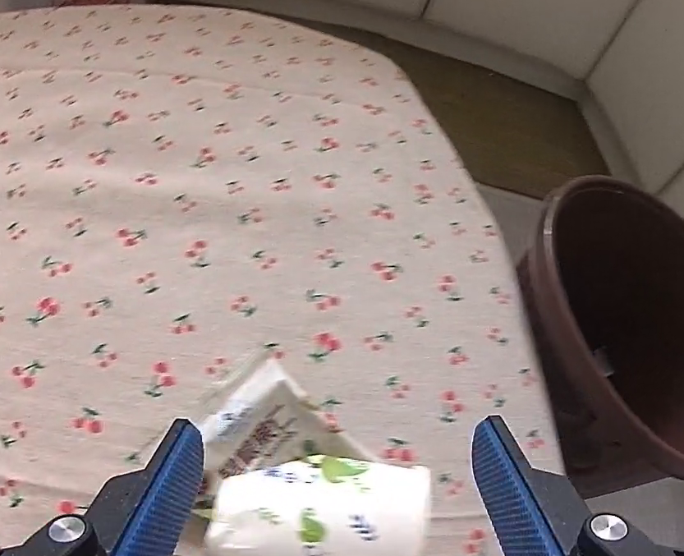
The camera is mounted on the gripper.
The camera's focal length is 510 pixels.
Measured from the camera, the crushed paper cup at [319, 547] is 164 mm away.
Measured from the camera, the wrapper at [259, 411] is 211 mm away.
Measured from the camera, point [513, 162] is 844 mm away.
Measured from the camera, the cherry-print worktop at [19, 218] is 256 mm away.
